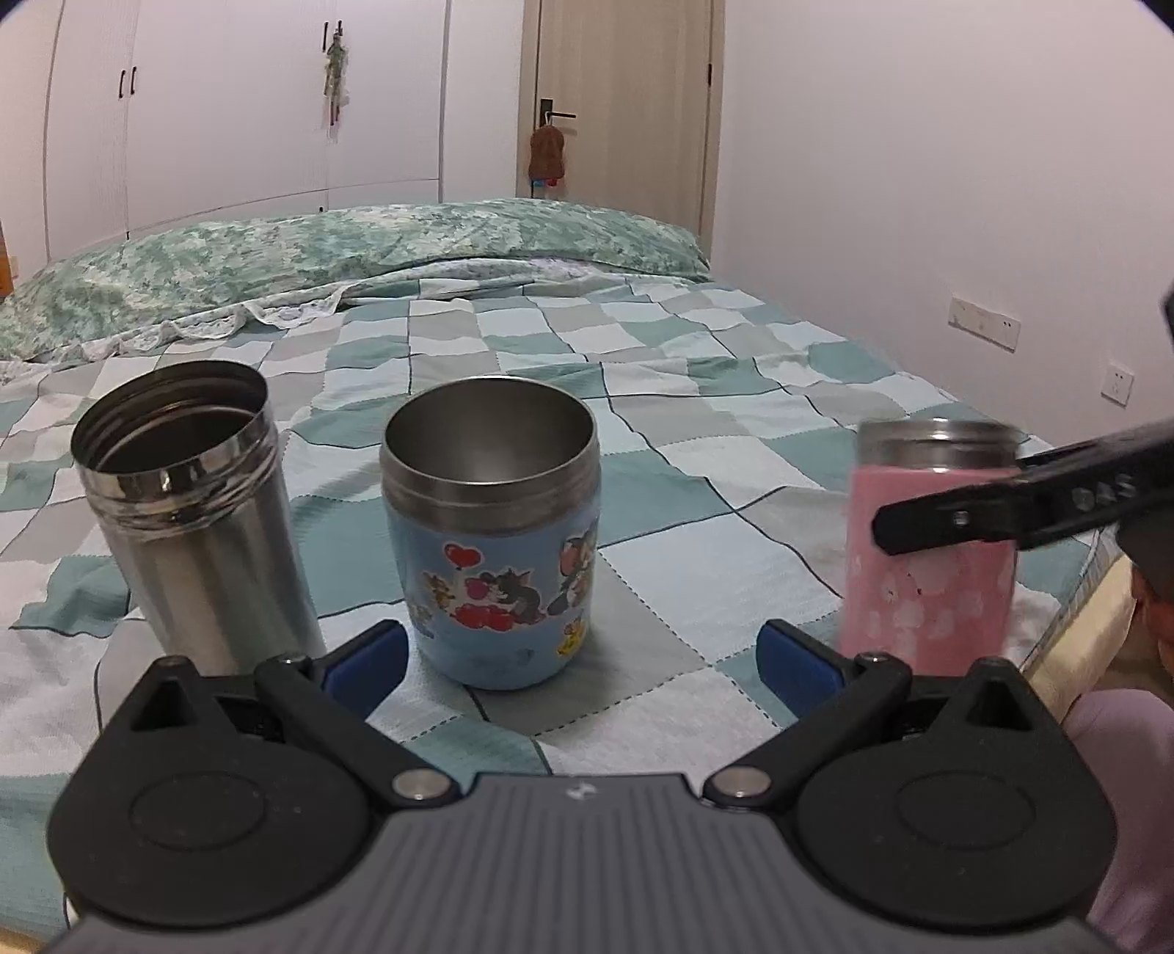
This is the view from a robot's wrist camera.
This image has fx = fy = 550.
At a constant speed, which of the blue cartoon cup at pixel 491,465 or the tall steel cup at pixel 210,607 would the camera reach sooner if heading straight for it? -> The tall steel cup.
Seen from the camera, does reaching the tall steel cup at pixel 210,607 from its left put the hand between the blue cartoon cup at pixel 491,465 and the tall steel cup at pixel 210,607? -> No.
With only the camera's flash as light, would the tall steel cup at pixel 210,607 receive more flash light than the blue cartoon cup at pixel 491,465? -> Yes.
Suppose a pointer is wrongly resting on the pink cup at pixel 931,607 instead of the tall steel cup at pixel 210,607. To fix it, should it slide left or right in the picture? -> Left.
